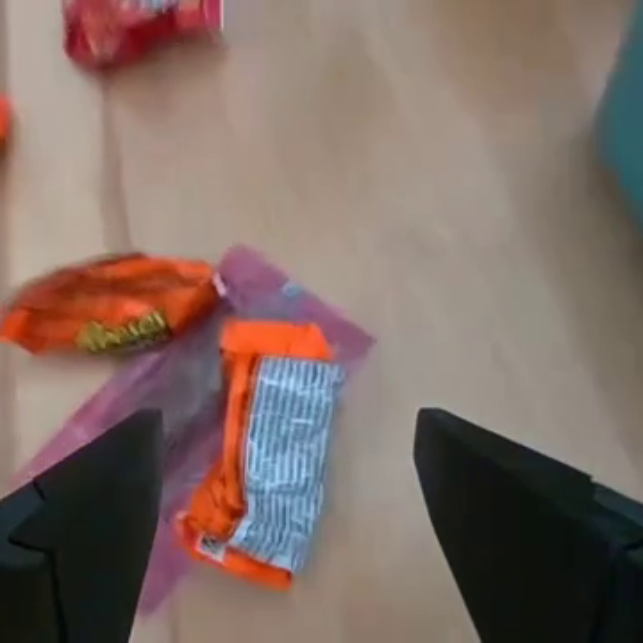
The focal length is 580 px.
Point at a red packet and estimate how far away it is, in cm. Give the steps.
Location: (109, 43)
Opposite edges: (66, 33), (215, 33)
Apparent size = 215 - 66 = 149 px
Actual size ≈ 6.9 cm
Distance from the camera = focal length × actual size / apparent size = 580 × 6.9 / 149 = 26.9 cm
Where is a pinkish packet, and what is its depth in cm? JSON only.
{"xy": [168, 381], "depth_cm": 19.4}
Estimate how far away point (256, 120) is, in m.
0.240
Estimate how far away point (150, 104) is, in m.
0.250
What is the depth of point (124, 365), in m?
0.199
